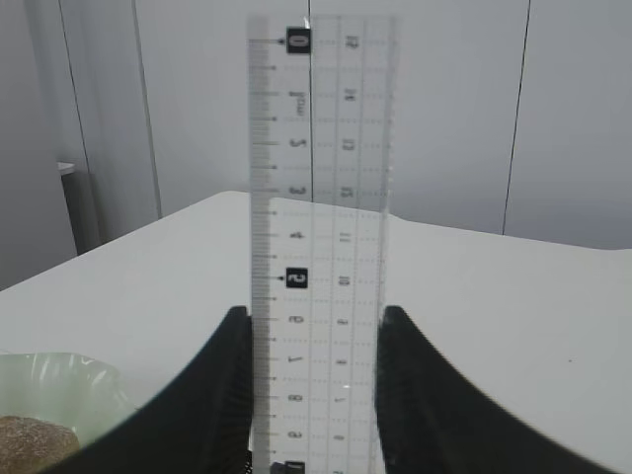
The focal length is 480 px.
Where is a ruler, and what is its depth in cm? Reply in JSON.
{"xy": [321, 69], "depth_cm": 10.3}
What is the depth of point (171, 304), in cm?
65.5
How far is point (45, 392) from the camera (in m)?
0.450
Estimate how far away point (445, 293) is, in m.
0.653
